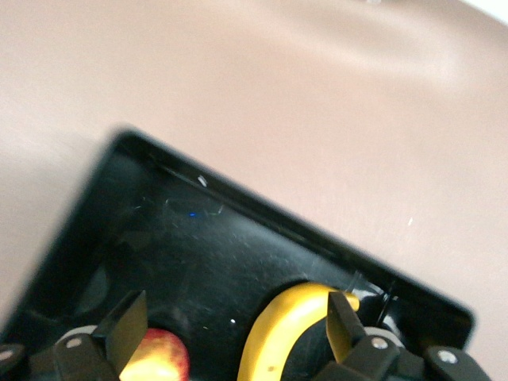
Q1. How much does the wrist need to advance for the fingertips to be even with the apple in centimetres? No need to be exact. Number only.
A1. 7

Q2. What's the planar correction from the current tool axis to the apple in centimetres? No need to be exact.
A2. left 7, then down 8

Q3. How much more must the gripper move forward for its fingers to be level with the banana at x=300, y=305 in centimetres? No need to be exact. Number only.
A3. 11

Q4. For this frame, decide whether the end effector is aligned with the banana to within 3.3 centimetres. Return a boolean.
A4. False

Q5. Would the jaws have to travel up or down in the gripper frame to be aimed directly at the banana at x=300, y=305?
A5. down

